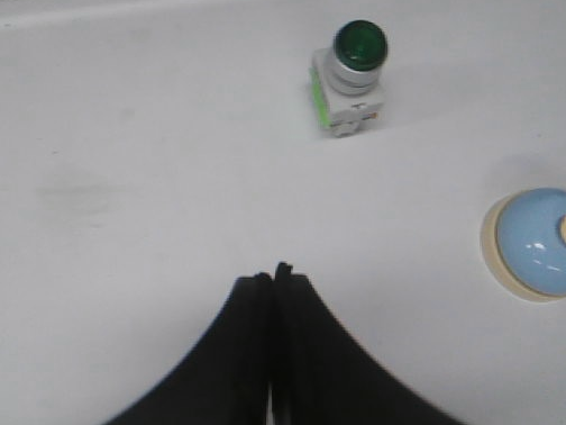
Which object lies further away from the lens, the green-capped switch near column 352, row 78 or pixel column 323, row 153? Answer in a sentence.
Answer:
Of the green-capped switch near column 352, row 78 and pixel column 323, row 153, the more distant from the viewpoint is pixel column 323, row 153.
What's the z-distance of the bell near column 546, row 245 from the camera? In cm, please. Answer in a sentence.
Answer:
In this image, the depth of the bell near column 546, row 245 is roughly 29.2 cm.
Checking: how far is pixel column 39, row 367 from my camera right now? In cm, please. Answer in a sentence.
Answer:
In camera coordinates, pixel column 39, row 367 has a depth of 28.0 cm.
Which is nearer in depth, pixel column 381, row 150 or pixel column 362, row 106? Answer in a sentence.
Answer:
Between pixel column 381, row 150 and pixel column 362, row 106, the one that comes first in depth is pixel column 362, row 106.
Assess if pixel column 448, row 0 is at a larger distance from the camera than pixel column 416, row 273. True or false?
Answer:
True
